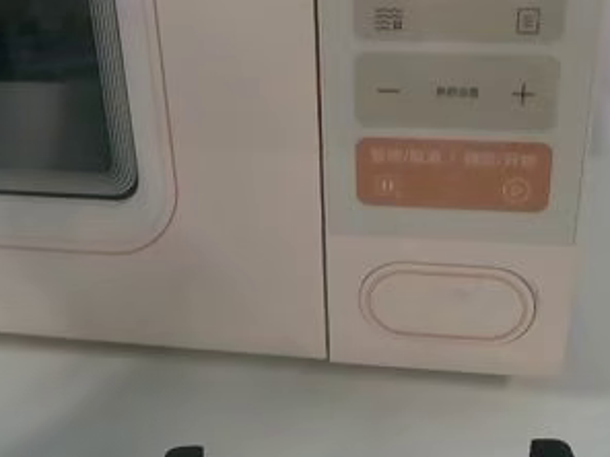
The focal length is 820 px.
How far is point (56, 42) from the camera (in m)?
0.258
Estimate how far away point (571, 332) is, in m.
0.323
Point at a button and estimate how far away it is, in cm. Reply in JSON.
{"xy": [409, 297], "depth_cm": 26.9}
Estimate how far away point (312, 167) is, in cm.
25.5
